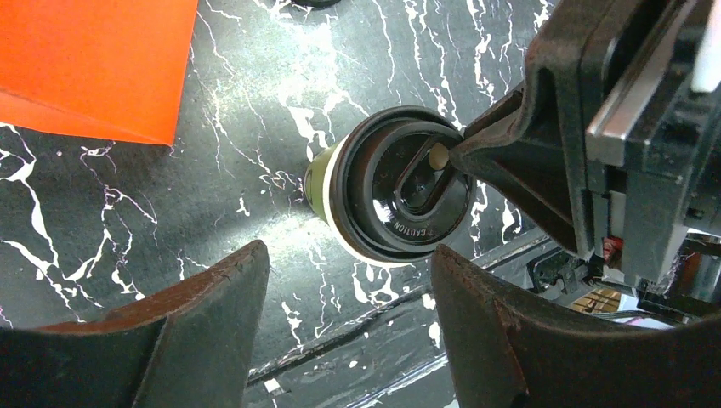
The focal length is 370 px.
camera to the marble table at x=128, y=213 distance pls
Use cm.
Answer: 26.2
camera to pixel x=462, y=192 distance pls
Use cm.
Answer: 21.0
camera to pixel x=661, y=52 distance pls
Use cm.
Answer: 6.9
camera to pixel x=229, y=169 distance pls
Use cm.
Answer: 28.4
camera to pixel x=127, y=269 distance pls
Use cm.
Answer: 26.5
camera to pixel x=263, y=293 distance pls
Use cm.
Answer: 14.4
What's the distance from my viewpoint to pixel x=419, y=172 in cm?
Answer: 19.9
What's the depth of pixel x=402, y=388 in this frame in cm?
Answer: 36.1
